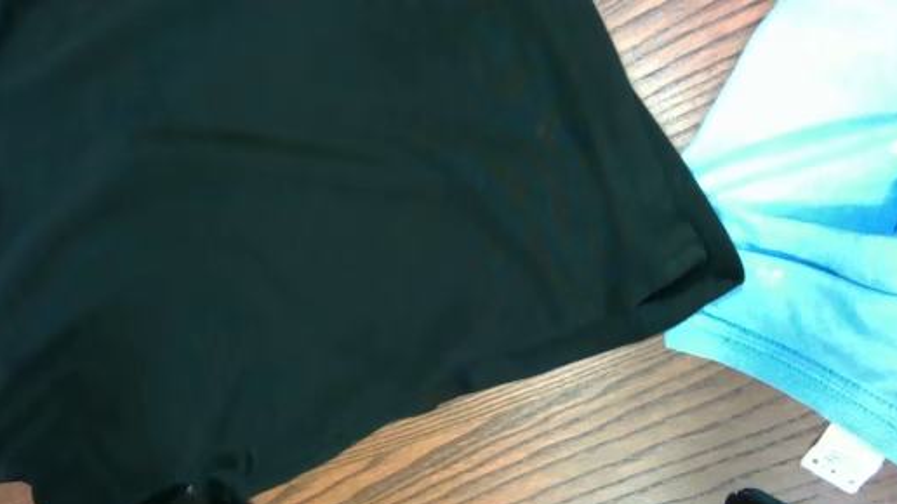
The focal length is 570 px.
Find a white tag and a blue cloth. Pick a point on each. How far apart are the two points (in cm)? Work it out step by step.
White tag: pixel (840, 459), depth ≈ 26.5 cm
Blue cloth: pixel (856, 153), depth ≈ 24.4 cm
Offset across the image ≈ 13.9 cm
Depth offset = 26.5 − 24.4 = 2.1 cm
Total distance = √(offset across the image² + depth offset²) = √(13.9² + 2.1²) = 14.1 cm
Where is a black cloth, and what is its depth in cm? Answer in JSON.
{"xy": [291, 216], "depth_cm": 35.4}
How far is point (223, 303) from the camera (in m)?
0.381
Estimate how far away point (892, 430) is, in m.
0.254
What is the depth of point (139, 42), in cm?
38.0
